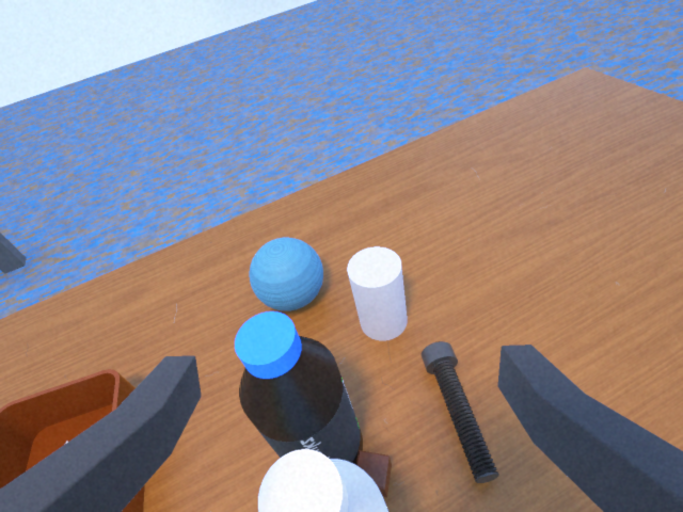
<question>Estimate the true distance between the block at (376, 468) and the ball at (286, 274).</question>
<answer>16.0 cm.</answer>
<question>Estimate the true distance between the bolt at (459, 409) and the spot at pixel (574, 117).</question>
<answer>42.8 cm.</answer>
<question>Estimate the true distance between the bottle at (295, 390) and the cylinder at (379, 292).</question>
<answer>12.0 cm.</answer>
<question>Estimate the true distance between the spot at pixel (435, 421) and the spot at pixel (203, 412).</question>
<answer>18.3 cm.</answer>
<question>Estimate the true distance between the spot at pixel (256, 130) and the spot at pixel (559, 270).</question>
<answer>247.2 cm.</answer>
<question>Estimate the true distance between the spot at pixel (297, 264) and the spot at pixel (384, 117).</question>
<answer>225.7 cm.</answer>
